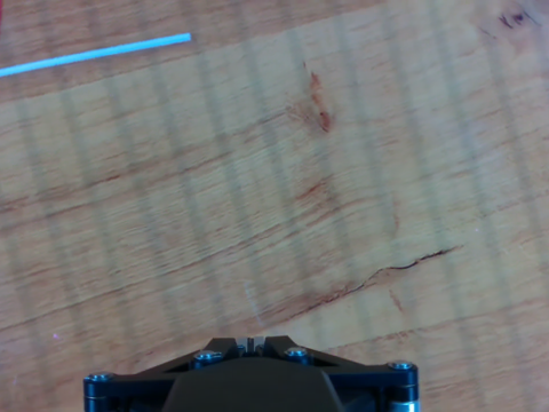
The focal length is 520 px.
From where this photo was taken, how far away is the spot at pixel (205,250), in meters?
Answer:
0.441 m
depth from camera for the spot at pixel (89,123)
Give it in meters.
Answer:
0.438 m
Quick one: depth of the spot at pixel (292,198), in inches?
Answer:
17.4 in
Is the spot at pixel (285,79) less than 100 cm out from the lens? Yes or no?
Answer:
yes
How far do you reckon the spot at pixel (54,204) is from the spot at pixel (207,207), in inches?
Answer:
5.2 in
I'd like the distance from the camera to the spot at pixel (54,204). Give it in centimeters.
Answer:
43.8 cm
